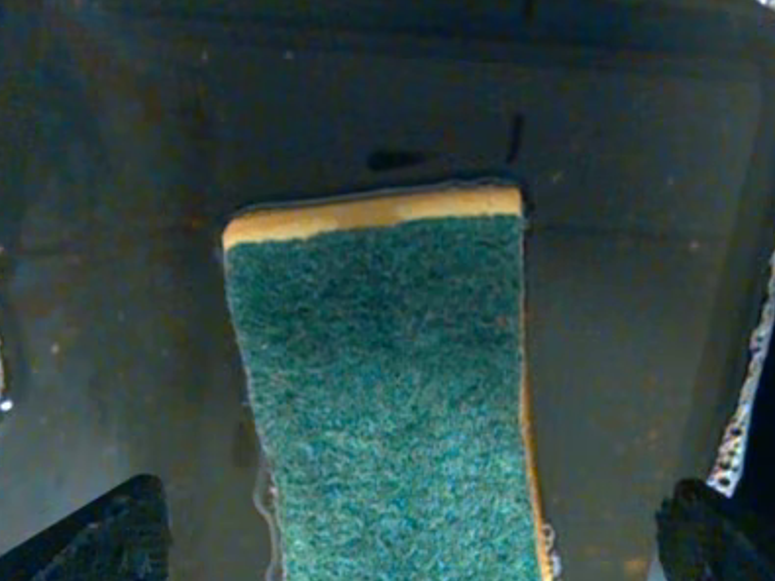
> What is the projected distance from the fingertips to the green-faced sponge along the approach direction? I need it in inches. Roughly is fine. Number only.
1
